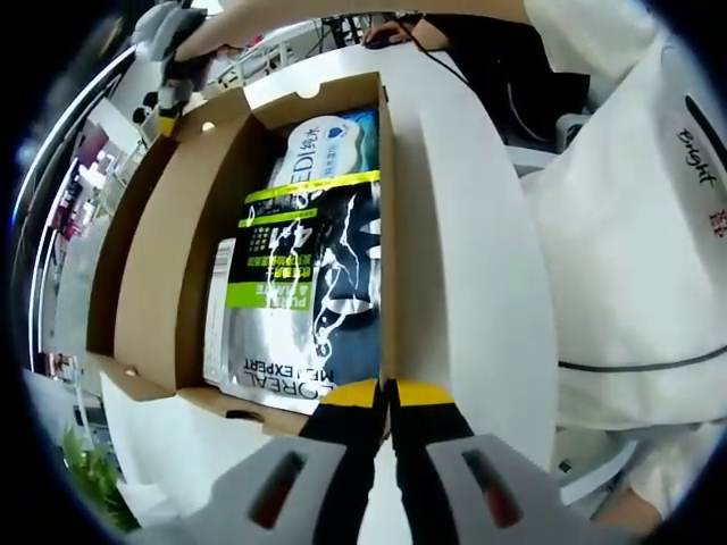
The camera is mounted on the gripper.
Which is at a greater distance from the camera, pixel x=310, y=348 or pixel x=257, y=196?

Comparing pixel x=257, y=196 and pixel x=310, y=348, the more distant object is pixel x=257, y=196.

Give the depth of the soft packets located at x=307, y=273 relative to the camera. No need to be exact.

The photo places the soft packets located at x=307, y=273 at a depth of 147 millimetres.

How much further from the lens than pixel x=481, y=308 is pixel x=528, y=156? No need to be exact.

The camera's distance to pixel x=528, y=156 is greater than its distance to pixel x=481, y=308 by 128 millimetres.

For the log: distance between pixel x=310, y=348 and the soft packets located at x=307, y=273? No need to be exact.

The estimated distance from the soft packets located at x=307, y=273 to pixel x=310, y=348 is 47 millimetres.

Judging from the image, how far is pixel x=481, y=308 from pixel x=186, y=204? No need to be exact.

Taking depth into account, pixel x=481, y=308 and pixel x=186, y=204 are 282 millimetres apart.

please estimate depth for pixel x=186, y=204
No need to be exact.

The estimated depth of pixel x=186, y=204 from the camera is 165 millimetres.

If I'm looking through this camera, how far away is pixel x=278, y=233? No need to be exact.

The distance between the lens and pixel x=278, y=233 is 160 millimetres.

